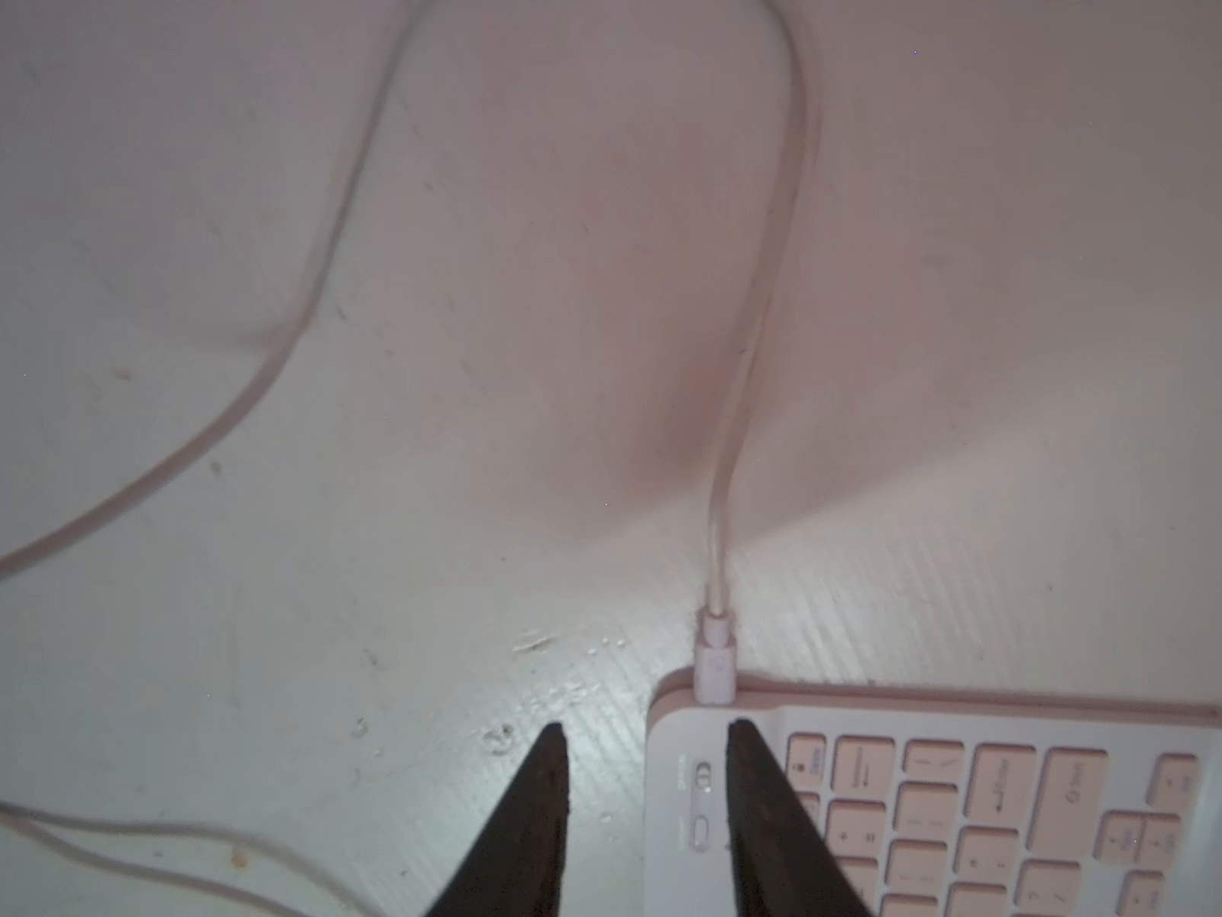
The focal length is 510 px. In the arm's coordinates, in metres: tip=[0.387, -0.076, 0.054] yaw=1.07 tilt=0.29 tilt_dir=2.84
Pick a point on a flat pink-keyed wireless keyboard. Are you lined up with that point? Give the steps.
Flat pink-keyed wireless keyboard: at (977, 792)
Going straight down, the gripper lands at: (665, 636)
Offset right in the image ≈ 0.082 m
Offset up in the image ≈ -0.037 m
Image right, in the arm's axes = (cos(yaw), sin(yaw)) = (cos(1.07), sin(1.07)) = (0.480, 0.877)
Image up, in the arm's axes = (-sin(yaw), cos(yaw)) = (-0.877, 0.480)
Move = offset right × image right + offset up × image up = 0.082 × (0.480, 0.877) + (-0.037) × (-0.877, 0.480) = (0.072, 0.054) m
Goal = tip + move = (0.387, -0.076) + (0.072, 0.054) = (0.459, -0.022) m
Distance to move = √(0.072² + 0.054²) = 0.090 m
Lined up (within 0.02 m)? 0.090 ≥ 0.02, so no
